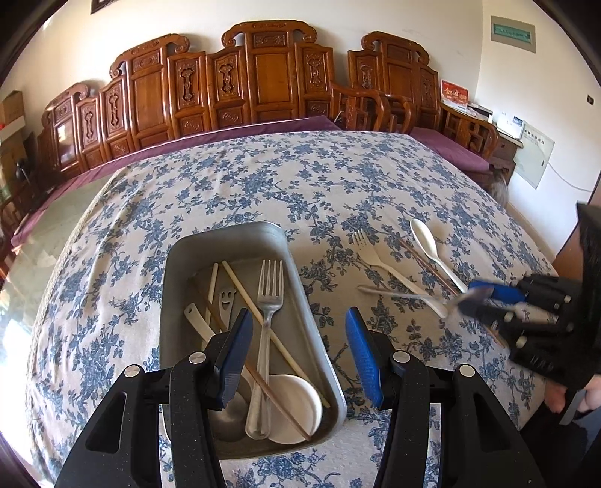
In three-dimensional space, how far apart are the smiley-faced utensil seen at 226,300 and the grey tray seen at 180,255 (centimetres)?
6.9 cm
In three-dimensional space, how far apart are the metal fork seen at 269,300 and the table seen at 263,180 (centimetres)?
25.8 cm
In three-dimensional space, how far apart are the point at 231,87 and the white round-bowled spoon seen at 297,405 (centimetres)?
134.8 cm
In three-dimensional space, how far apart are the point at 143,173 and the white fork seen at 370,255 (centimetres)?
55.2 cm
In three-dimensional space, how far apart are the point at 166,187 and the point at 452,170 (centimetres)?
70.4 cm
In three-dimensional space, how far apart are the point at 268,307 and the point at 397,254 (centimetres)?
17.7 cm
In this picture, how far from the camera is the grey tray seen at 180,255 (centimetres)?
22.3 cm
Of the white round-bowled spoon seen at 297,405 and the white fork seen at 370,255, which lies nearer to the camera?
The white round-bowled spoon
